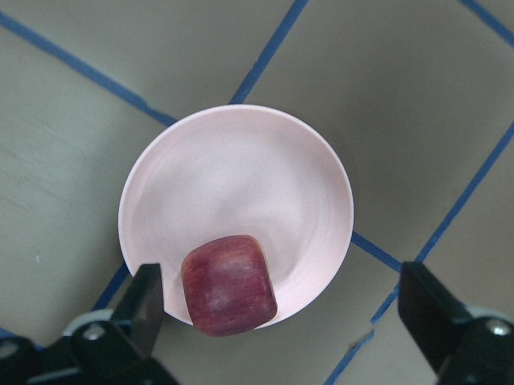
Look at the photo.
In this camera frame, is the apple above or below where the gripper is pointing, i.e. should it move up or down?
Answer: I'd say down.
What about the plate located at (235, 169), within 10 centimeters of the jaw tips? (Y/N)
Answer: N
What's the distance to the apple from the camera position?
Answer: Around 28.9 centimeters.
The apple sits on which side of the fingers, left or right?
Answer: That's left.
